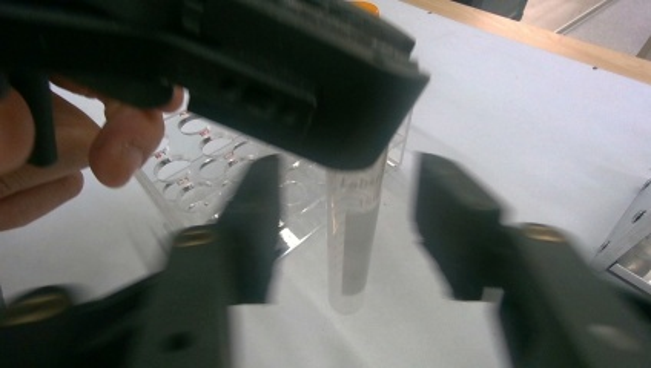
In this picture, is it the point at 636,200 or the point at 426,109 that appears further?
the point at 426,109

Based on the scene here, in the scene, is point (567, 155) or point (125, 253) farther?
point (567, 155)

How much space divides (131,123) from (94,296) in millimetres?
162

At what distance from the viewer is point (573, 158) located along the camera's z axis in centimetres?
25.2

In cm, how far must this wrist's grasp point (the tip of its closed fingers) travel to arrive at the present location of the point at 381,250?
10.2

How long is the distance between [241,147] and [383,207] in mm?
106

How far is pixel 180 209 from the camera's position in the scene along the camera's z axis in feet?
0.466

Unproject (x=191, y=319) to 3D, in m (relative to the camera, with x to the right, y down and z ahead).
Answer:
(-0.026, 0.027, 0.065)

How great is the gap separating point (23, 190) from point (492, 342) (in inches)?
7.86

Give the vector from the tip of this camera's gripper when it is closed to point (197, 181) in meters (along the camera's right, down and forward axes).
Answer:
(-0.068, -0.007, 0.042)

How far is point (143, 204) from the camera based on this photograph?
23.5 cm

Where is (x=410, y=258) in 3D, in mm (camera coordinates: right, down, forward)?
(52, 45, 201)

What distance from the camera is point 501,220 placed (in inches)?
3.43

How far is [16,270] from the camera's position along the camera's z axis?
0.203 meters

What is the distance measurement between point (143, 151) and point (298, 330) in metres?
0.130

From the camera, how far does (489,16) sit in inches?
18.42

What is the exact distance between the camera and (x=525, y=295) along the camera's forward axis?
7.1 cm

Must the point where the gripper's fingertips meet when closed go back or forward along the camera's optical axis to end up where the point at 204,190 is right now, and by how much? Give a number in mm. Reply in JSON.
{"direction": "forward", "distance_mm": 38}

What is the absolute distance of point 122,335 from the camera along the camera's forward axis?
0.239ft

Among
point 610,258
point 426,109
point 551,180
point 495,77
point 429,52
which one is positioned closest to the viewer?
point 610,258

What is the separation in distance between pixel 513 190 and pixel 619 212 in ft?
0.214

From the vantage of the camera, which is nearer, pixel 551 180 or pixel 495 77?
pixel 551 180

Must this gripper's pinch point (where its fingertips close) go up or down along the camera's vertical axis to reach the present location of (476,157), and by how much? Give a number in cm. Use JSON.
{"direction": "up", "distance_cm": 2.7}

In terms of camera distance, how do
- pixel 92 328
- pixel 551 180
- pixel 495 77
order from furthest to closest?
pixel 495 77 → pixel 551 180 → pixel 92 328

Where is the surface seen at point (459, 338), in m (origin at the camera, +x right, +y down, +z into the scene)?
(0.069, 0.079, 0.170)

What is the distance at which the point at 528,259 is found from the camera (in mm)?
73

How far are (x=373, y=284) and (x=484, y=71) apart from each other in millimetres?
261
